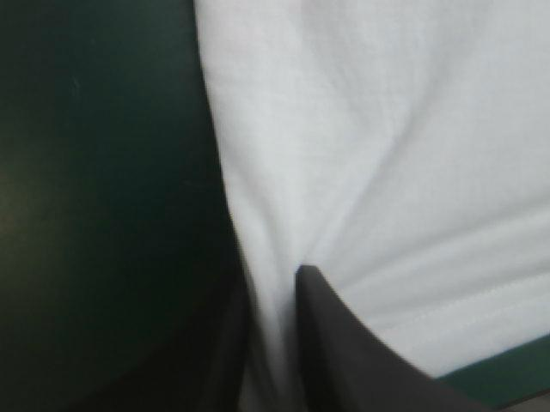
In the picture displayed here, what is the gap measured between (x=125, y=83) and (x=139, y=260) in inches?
2.42

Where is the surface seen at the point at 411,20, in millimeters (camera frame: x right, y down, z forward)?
(48, -57, 148)

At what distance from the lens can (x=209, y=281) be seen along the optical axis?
156 millimetres

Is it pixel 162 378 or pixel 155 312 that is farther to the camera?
pixel 155 312

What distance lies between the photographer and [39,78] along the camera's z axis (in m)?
0.138

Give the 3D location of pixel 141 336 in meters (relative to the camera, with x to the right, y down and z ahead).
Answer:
(-0.047, 0.055, 0.154)

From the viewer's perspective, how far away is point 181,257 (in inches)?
6.06

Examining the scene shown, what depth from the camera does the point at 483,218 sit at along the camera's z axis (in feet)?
0.532

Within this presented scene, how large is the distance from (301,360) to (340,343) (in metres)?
0.030

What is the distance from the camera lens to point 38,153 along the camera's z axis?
0.141 m

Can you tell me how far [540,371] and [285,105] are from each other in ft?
0.517

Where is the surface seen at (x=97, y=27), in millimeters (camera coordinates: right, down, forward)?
(-56, -51, 139)

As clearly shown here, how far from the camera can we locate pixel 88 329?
15.1 centimetres

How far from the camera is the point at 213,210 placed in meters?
0.153

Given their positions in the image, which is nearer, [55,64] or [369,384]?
[369,384]

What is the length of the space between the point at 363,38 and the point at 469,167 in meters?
0.062

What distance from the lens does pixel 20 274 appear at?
14.4cm

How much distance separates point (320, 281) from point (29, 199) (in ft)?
0.332

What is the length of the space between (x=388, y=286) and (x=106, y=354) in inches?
4.12

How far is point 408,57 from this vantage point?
149 millimetres
